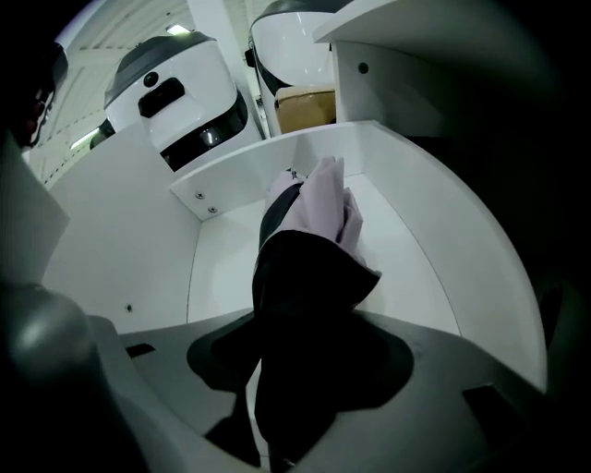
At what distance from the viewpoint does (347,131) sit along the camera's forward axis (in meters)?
0.19
